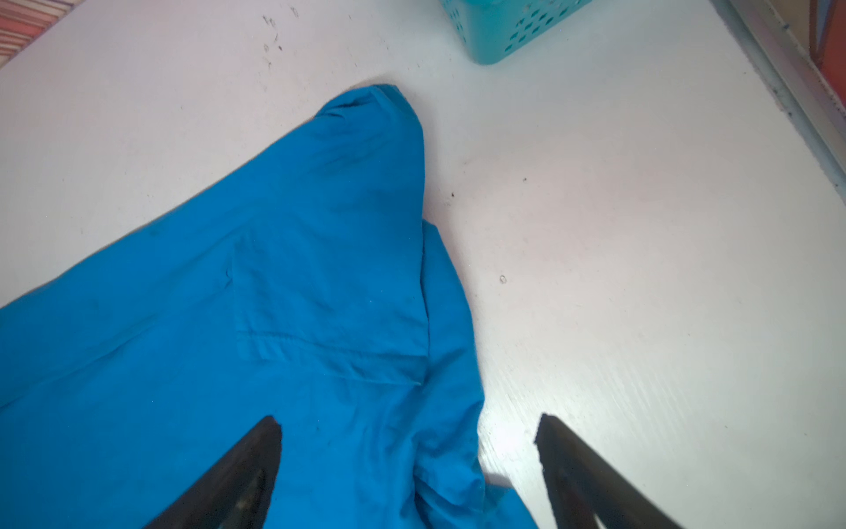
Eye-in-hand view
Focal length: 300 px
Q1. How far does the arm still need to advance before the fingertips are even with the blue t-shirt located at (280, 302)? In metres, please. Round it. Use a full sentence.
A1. The gripper's remaining advance to be level with the blue t-shirt located at (280, 302) is 0.14 m.

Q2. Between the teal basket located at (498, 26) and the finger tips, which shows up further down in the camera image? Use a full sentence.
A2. The finger tips are further down in the camera image.

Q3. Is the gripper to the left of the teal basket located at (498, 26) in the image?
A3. Yes

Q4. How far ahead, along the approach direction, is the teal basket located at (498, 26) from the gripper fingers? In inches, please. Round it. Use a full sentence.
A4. Projected onto the approach axis, the distance from the fingertips to the teal basket located at (498, 26) comes to 6 in.

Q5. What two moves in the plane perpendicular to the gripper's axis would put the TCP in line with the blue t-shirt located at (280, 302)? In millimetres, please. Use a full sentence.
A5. The in-plane displacement from the gripper axis to the blue t-shirt located at (280, 302) amounts to 100 mm left and 47 mm down.

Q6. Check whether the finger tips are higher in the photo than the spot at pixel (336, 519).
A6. Yes.

